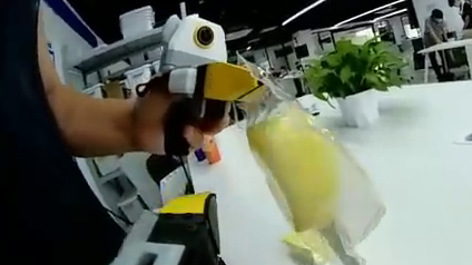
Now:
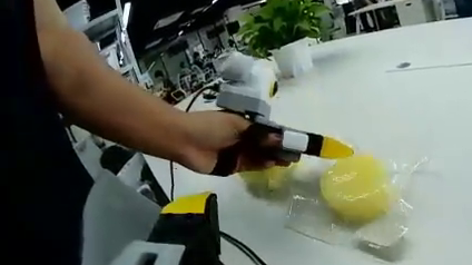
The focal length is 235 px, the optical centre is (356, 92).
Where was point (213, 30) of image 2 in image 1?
[281, 50]
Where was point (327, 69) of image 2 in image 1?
[394, 124]
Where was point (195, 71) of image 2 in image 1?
hidden
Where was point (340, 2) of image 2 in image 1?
[409, 36]
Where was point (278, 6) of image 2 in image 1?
[347, 52]
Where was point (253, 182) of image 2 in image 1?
[299, 251]
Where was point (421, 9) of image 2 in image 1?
out of view
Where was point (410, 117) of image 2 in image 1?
[469, 210]
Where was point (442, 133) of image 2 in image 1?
out of view
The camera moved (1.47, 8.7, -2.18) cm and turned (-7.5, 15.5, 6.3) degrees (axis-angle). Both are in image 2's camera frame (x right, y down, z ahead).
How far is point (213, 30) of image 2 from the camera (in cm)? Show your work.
In image 1: (281, 50)
Lens distortion: too large to triangulate
Depth ≈ 525.5 cm
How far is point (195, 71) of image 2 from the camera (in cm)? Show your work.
In image 1: hidden, so can't triangulate
Depth ≈ 478.1 cm
